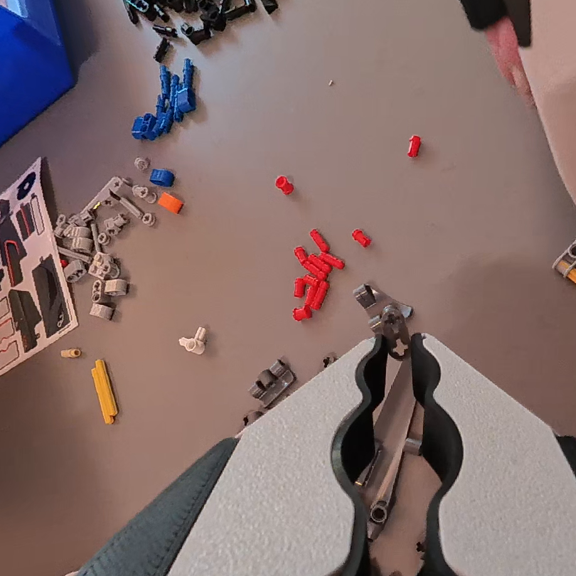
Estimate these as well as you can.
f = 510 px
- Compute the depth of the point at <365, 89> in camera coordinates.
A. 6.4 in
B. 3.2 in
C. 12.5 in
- C
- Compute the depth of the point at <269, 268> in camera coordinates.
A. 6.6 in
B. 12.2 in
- B
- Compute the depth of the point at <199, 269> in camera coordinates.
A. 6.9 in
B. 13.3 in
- B
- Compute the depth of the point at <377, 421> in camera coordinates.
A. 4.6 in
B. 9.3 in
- B
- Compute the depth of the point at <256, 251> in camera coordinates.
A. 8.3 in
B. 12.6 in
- B
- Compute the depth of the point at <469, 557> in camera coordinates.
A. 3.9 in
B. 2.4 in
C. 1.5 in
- B
